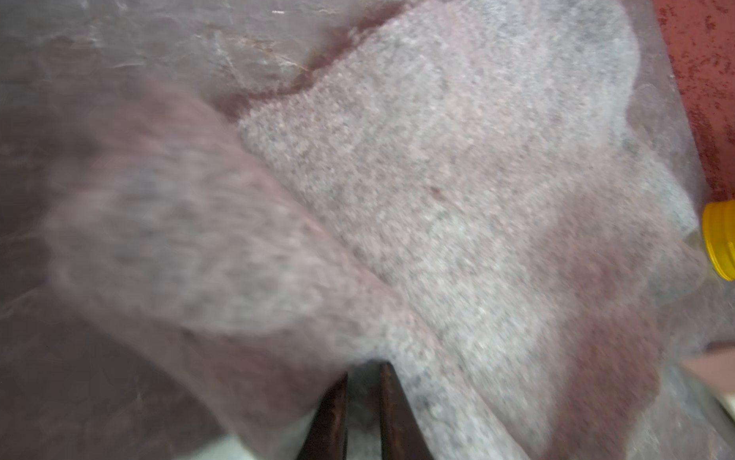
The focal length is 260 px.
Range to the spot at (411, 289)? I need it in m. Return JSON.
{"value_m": 0.113}
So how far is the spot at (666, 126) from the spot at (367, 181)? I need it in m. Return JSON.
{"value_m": 0.435}
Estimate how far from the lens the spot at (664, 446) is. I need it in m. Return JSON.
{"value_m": 0.229}
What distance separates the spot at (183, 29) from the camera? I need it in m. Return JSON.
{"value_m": 0.120}
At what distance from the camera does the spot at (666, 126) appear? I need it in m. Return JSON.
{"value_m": 0.327}
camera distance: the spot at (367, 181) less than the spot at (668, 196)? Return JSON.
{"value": true}
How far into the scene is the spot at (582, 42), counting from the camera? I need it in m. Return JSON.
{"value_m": 0.187}
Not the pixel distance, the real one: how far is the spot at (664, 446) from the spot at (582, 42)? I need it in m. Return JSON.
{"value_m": 0.314}
